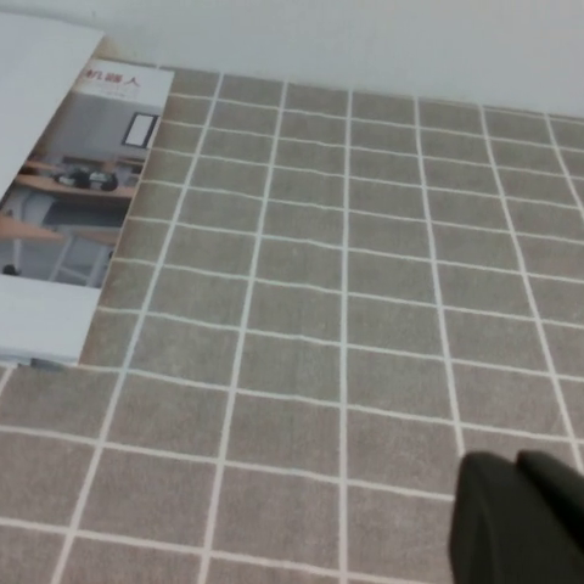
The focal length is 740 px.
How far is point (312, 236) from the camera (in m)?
0.408
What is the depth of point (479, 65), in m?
0.535
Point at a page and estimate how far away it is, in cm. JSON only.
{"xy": [55, 225], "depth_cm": 37.7}
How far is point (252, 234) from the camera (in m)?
0.405
